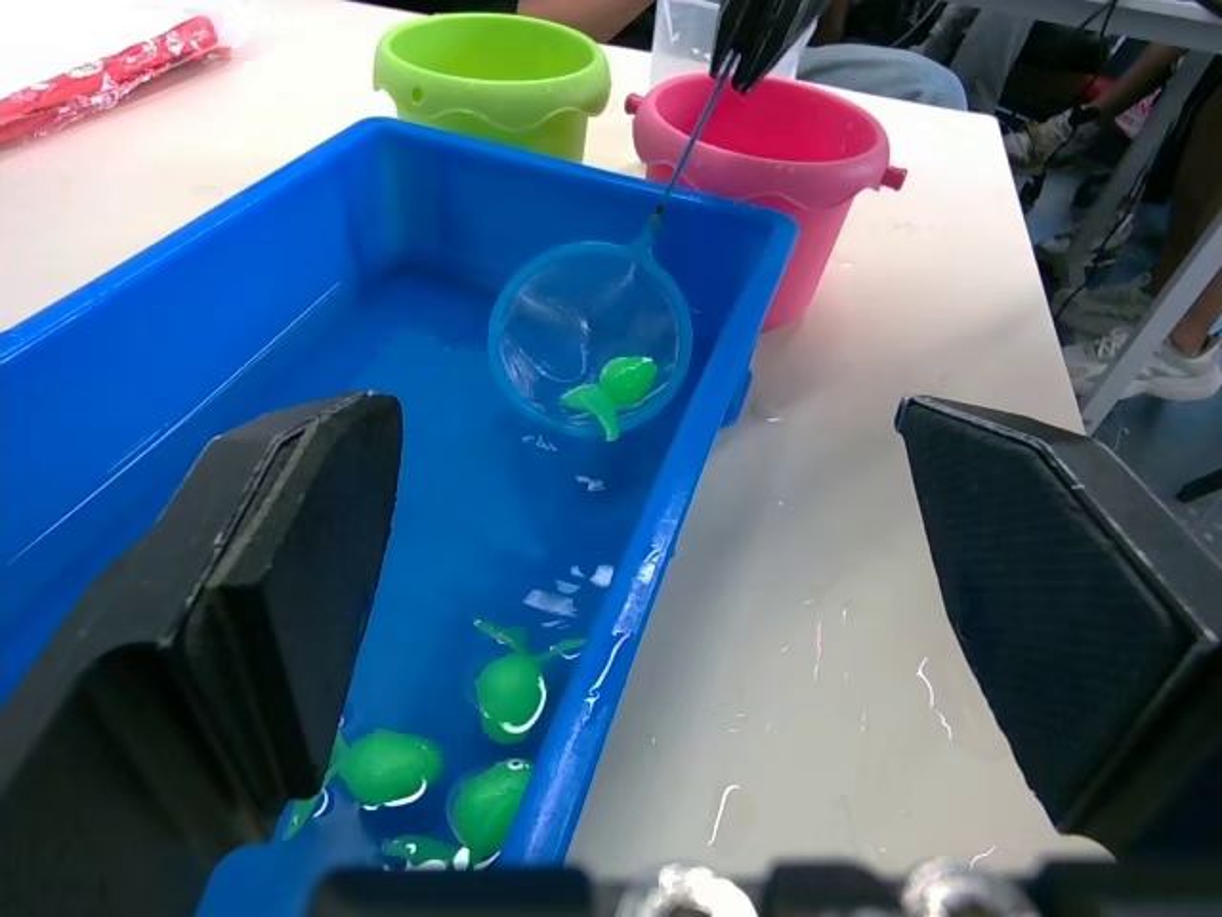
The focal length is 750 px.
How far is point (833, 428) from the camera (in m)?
0.324
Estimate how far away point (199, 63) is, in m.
0.559
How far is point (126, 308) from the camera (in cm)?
22.3
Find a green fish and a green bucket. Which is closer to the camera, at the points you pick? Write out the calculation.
Green fish: at (510, 686), depth: about 19.8 cm
Green bucket: at (527, 94), depth: about 32.6 cm
Comparison: 19.8 < 32.6
Answer: green fish
